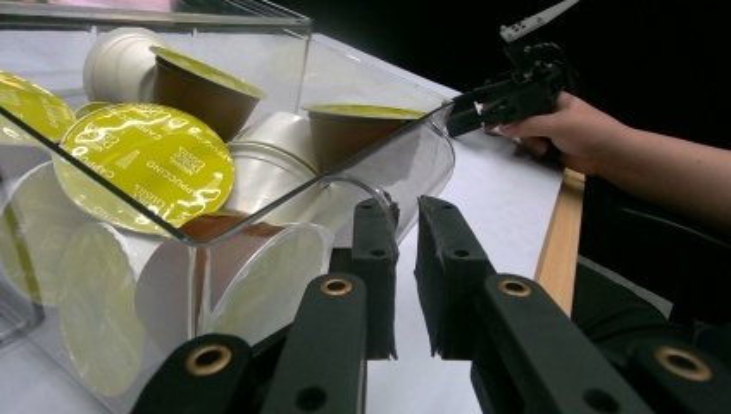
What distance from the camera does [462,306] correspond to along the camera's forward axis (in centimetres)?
7.5

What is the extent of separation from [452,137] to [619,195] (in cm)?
21.6

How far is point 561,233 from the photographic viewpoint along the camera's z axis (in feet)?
1.212

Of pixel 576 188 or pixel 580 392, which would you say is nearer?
pixel 580 392

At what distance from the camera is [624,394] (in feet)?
0.149

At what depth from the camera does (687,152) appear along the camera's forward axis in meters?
0.397

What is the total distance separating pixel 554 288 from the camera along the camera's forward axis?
29.2 centimetres

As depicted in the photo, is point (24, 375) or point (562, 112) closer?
point (24, 375)

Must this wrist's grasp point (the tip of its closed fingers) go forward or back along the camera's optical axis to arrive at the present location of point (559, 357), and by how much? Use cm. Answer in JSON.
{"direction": "back", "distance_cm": 6.2}

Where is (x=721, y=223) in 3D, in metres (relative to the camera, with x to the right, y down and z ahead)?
(0.374, 0.017, 0.391)

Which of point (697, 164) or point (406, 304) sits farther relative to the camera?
point (697, 164)

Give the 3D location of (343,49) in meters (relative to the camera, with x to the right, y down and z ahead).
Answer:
(-0.042, -0.304, 0.718)

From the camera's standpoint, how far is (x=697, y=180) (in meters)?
0.391

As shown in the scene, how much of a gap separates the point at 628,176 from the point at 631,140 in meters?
0.042

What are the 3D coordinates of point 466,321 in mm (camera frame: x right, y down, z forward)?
(20, 23, 76)

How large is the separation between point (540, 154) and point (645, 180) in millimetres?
114

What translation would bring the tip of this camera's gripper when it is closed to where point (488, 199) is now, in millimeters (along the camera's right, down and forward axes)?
(104, -15, 233)

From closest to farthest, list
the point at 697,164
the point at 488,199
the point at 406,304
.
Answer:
the point at 406,304 < the point at 488,199 < the point at 697,164

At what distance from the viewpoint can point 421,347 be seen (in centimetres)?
18.8

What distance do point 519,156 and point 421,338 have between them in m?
0.352

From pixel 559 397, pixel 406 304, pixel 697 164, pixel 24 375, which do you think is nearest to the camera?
pixel 559 397

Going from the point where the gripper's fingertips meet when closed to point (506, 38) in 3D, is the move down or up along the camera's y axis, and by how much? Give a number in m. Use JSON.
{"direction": "up", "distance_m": 0.194}

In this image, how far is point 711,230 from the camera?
1.316ft

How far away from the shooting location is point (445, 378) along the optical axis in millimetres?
177

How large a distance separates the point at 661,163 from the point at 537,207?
0.170m

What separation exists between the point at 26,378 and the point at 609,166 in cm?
51.5

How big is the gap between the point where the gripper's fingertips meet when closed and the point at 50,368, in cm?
13.5
